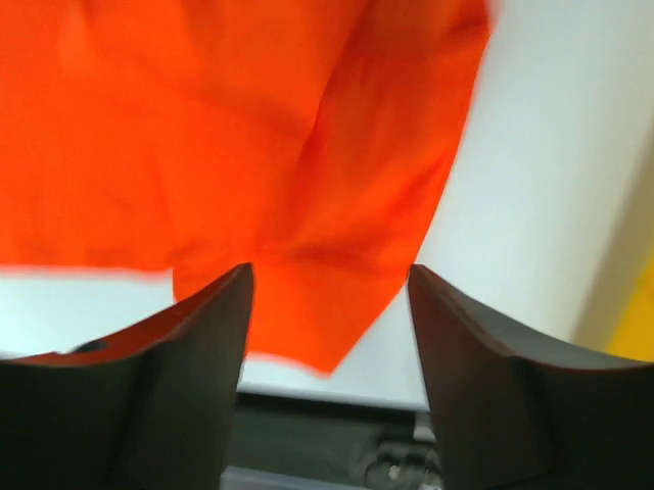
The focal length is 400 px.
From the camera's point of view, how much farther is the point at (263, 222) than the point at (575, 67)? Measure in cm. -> 7.0
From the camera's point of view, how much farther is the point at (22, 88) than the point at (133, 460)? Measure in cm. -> 20.9
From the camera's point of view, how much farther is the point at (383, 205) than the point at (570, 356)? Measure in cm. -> 19.6
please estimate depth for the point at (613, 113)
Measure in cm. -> 22.4
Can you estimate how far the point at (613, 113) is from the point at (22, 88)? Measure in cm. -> 37.9
